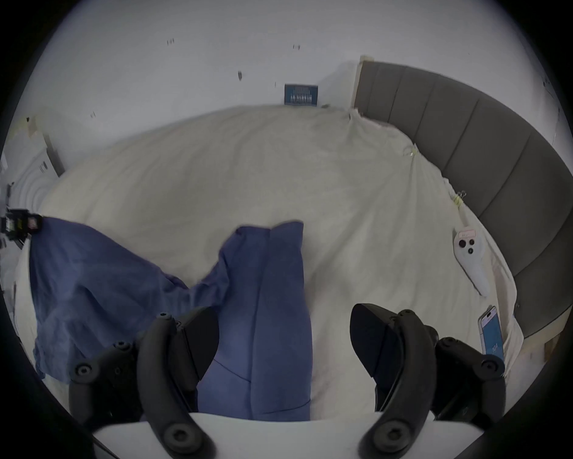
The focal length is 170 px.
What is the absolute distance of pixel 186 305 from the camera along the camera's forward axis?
0.152 metres

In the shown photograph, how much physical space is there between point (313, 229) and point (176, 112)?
3.205 feet

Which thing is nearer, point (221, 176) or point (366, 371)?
point (366, 371)

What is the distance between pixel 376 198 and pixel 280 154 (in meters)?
0.216

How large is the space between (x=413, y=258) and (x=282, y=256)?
0.185 meters

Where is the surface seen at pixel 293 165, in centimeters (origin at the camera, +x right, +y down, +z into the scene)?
(1.3, -12.7, 32.5)

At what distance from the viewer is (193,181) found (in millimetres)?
297

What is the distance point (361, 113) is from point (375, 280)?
2.579ft

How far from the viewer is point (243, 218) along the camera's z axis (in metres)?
0.243

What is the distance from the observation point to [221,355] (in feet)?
0.419

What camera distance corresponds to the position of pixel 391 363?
0.174 ft

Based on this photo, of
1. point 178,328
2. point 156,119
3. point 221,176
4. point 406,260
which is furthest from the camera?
point 156,119

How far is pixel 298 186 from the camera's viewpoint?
28.6 cm

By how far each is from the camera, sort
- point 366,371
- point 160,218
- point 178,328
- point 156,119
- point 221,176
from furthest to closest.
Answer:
point 156,119
point 221,176
point 160,218
point 366,371
point 178,328

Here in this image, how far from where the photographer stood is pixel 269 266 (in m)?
0.189

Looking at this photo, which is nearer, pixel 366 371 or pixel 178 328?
pixel 178 328

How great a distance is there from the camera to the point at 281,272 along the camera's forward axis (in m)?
0.184

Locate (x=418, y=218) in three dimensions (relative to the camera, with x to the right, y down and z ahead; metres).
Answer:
(0.227, -0.018, 0.241)

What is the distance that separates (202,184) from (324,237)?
0.771 ft

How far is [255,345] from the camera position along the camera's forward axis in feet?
0.448

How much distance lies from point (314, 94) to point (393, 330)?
40.11 inches

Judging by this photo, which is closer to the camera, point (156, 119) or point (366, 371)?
point (366, 371)

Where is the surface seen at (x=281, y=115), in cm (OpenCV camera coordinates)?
(-1.8, -42.2, 55.4)
